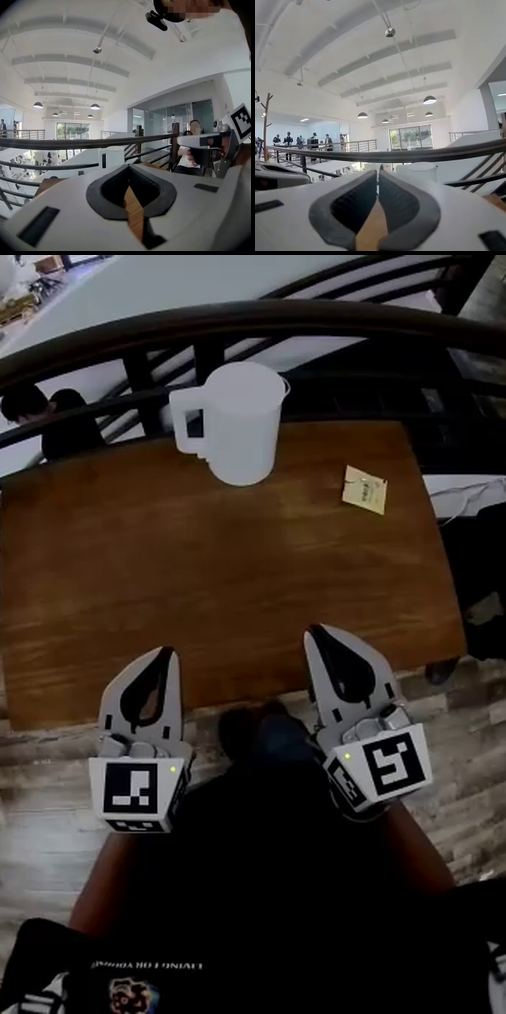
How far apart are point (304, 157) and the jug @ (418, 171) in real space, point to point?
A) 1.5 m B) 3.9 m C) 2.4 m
A
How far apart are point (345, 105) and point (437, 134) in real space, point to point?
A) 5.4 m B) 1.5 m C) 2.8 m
A
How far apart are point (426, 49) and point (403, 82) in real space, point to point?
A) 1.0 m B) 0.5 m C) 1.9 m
C
